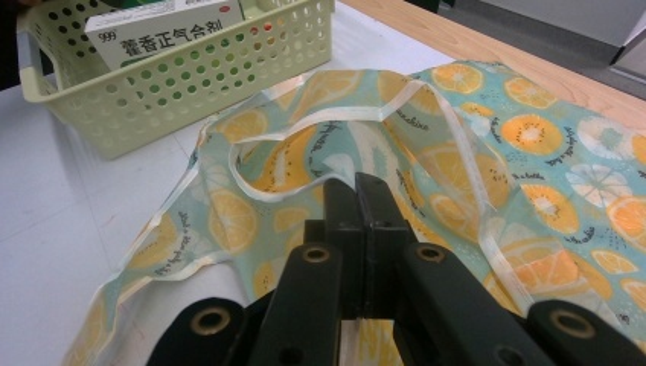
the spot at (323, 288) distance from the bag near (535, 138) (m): 0.302
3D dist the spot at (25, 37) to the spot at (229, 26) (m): 0.199
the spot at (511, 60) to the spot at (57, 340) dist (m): 0.514
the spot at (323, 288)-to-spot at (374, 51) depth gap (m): 0.349
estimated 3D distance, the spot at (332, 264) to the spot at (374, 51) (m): 0.391
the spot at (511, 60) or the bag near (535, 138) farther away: spot at (511, 60)
